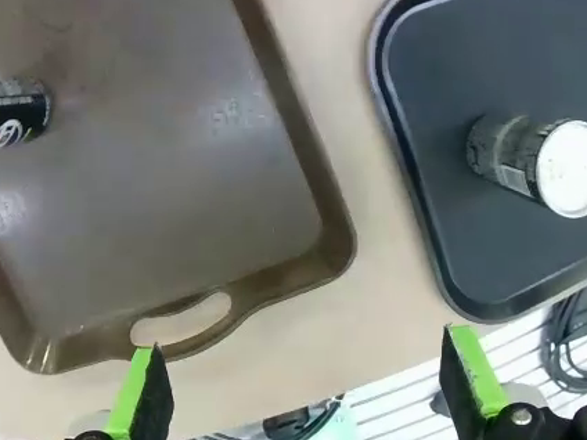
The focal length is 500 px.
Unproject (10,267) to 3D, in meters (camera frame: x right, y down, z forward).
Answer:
(-0.226, 0.039, 0.355)

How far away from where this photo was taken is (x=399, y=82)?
335 mm

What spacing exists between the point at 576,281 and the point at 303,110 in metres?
0.27

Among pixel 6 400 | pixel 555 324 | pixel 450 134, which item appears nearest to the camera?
pixel 450 134

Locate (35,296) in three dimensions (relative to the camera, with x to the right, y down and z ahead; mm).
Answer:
(-208, 63, 363)

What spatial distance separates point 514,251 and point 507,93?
0.407ft

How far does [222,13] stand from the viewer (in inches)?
12.48

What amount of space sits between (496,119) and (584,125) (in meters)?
0.09

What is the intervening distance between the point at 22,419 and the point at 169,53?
0.36 meters

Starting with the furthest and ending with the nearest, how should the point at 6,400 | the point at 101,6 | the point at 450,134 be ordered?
the point at 6,400 > the point at 450,134 > the point at 101,6

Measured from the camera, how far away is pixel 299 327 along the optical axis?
38.4cm

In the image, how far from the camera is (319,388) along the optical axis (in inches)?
15.78

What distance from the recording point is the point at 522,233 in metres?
0.37

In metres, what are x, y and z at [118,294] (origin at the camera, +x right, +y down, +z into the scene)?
(-0.134, 0.057, 0.366)

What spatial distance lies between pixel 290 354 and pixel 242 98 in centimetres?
20.2

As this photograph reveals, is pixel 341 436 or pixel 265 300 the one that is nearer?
pixel 265 300

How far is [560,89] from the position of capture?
0.34m

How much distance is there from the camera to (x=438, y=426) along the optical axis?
23.08 inches

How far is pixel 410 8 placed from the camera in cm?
32.3

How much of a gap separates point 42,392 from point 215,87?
0.30 meters

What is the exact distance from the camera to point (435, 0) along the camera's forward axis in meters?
0.32

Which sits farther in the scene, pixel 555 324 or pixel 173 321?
pixel 555 324
